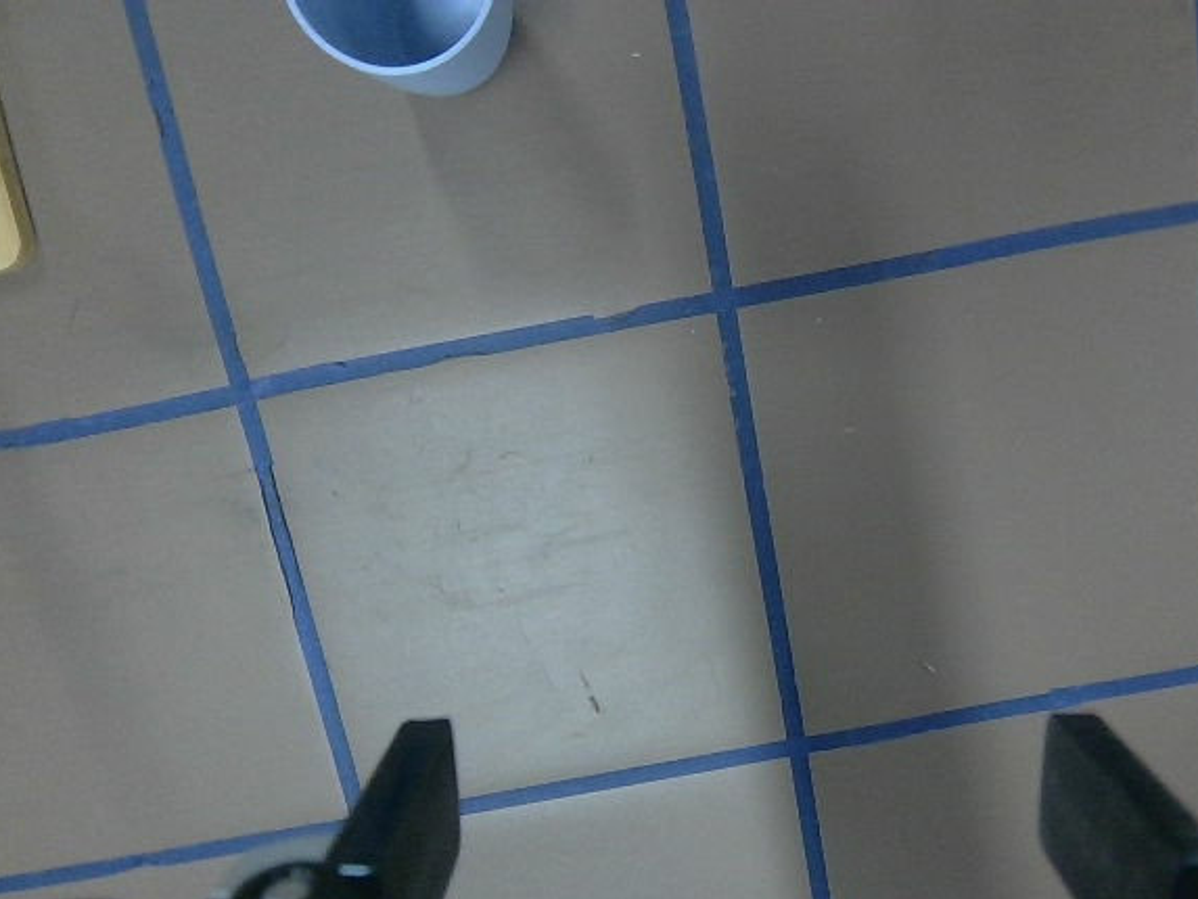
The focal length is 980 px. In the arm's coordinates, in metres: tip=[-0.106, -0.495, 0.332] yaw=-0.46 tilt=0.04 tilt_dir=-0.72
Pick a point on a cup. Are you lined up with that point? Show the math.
Cup: at (400, 38)
Going straight down, the gripper lands at: (692, 432)
Offset right in the image ≈ -0.129 m
Offset up in the image ≈ 0.183 m
Image right, in the arm's axes = (cos(yaw), sin(yaw)) = (cos(-0.46), sin(-0.46)) = (0.896, -0.444)
Image up, in the arm's axes = (-sin(yaw), cos(yaw)) = (0.444, 0.896)
Move = offset right × image right + offset up × image up = -0.129 × (0.896, -0.444) + 0.183 × (0.444, 0.896) = (-0.034, 0.221) m
New position = tip + move = (-0.106, -0.495) + (-0.034, 0.221) = (-0.140, -0.274) m
Distance to move = √((-0.034)² + 0.221²) = 0.224 m
Lined up (within 0.02 m)? 0.224 ≥ 0.02, so no
